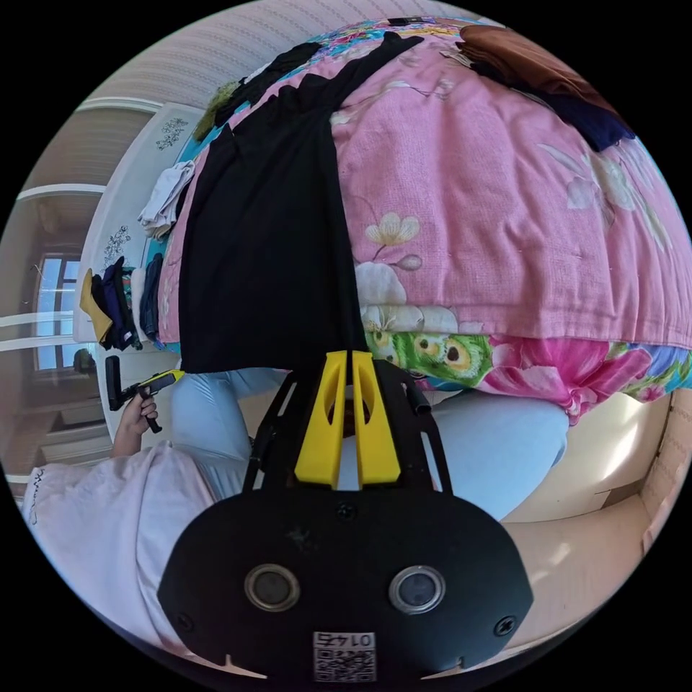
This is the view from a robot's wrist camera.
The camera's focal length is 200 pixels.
The camera depth at the point at (256,497) is forty-six millimetres.
The range from the camera to the point at (293,189) is two hundred eighteen millimetres.
The depth of the point at (419,202) is one hundred forty-seven millimetres.
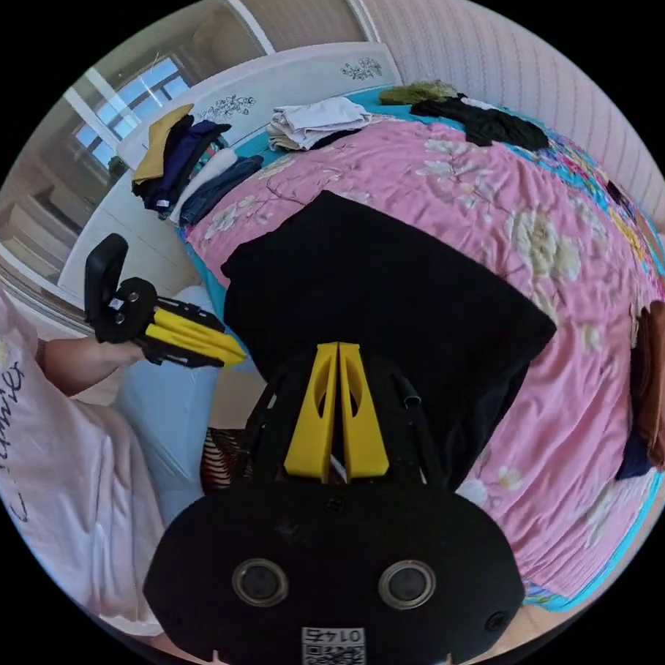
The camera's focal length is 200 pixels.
The camera depth at the point at (368,514) is thirty-nine millimetres.
The range from the camera to the point at (361,233) is three hundred eighteen millimetres.
The depth of the point at (354,309) is two hundred eighty-five millimetres.
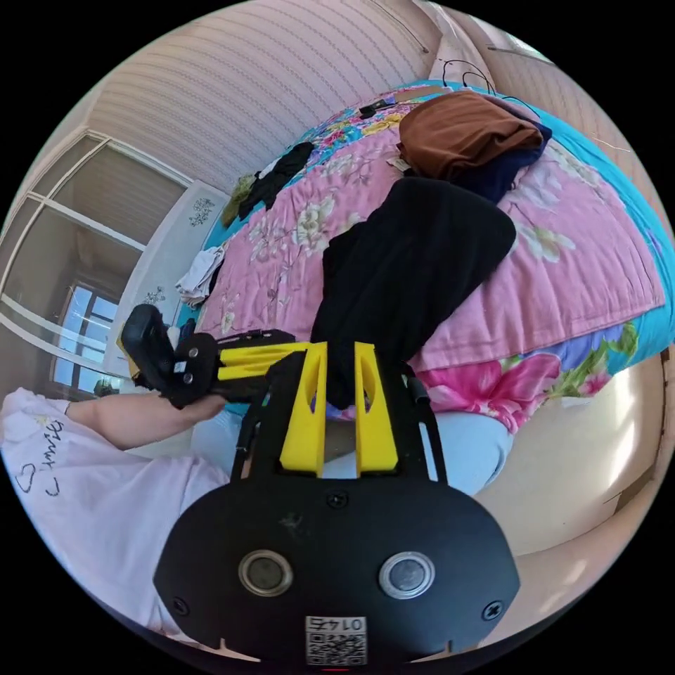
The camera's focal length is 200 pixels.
The camera depth at the point at (291,330) is four hundred twenty-eight millimetres.
The range from the camera to the point at (368,199) is four hundred fourteen millimetres.
The depth of the point at (235,325) is six hundred twenty-three millimetres.
